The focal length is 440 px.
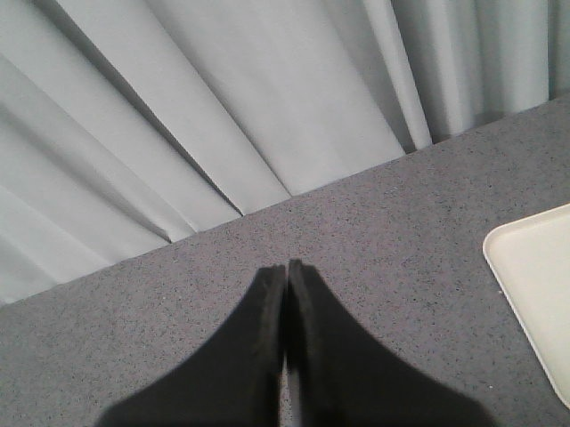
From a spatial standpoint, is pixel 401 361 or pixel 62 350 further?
pixel 62 350

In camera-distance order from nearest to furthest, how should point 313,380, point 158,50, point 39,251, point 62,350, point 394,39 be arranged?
1. point 313,380
2. point 158,50
3. point 394,39
4. point 62,350
5. point 39,251

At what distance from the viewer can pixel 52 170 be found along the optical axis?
2.043ft

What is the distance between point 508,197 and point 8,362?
811 millimetres

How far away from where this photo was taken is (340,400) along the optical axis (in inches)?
2.41

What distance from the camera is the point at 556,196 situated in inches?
20.82

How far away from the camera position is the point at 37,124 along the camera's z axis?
0.59 m

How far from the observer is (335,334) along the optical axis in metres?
0.08

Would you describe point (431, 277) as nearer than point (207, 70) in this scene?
Yes

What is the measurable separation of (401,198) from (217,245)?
0.30 meters

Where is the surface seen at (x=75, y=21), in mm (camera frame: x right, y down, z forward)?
(-222, -181, 465)

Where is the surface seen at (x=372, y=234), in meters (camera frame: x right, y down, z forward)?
(0.120, 0.056, 0.602)

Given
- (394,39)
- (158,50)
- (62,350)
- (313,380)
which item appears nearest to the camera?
(313,380)

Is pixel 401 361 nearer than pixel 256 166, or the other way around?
pixel 401 361

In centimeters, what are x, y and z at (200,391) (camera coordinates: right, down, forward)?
(-1.2, 2.9, 6.3)

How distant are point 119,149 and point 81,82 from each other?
0.340 ft

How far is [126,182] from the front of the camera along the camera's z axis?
0.67 metres

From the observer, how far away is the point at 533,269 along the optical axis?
481 millimetres

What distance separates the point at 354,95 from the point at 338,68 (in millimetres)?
48

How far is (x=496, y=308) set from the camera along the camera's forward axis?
1.552 ft

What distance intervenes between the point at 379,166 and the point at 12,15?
1.661ft

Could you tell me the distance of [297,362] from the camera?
0.306 feet

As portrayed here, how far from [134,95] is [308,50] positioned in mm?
227
